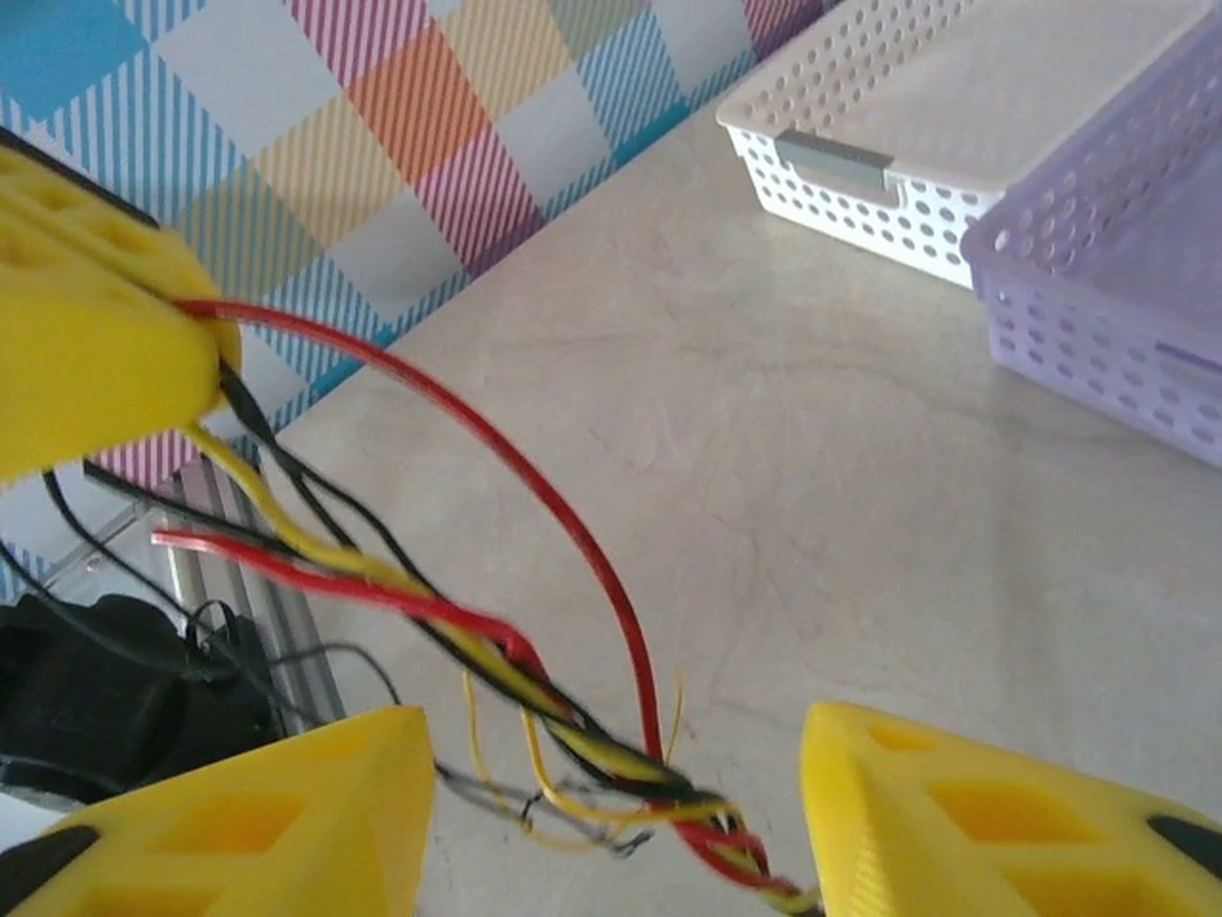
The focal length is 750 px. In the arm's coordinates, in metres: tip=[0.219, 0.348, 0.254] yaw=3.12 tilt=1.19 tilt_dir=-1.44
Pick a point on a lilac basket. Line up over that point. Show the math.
Lilac basket: pixel (1096, 258)
Spot straight below the gripper: below the image
Gap right in the image ≈ 0.190 m
Gap up in the image ≈ 0.297 m
Image right, in the arm's axes = (cos(yaw), sin(yaw)) = (cos(3.12), sin(3.12)) = (-1.000, 0.022)
Image up, in the arm's axes = (-sin(yaw), cos(yaw)) = (-0.022, -1.000)
Move = gap right × image right + gap up × image up = 0.190 × (-1.000, 0.022) + 0.297 × (-0.022, -1.000) = (-0.197, -0.293) m
Target = tip + move = (0.219, 0.348) + (-0.197, -0.293) = (0.022, 0.055) m
Distance to move = √((-0.197)² + (-0.293)²) = 0.353 m
Already lined up (within 0.02 m)? 0.353 ≥ 0.02, so no
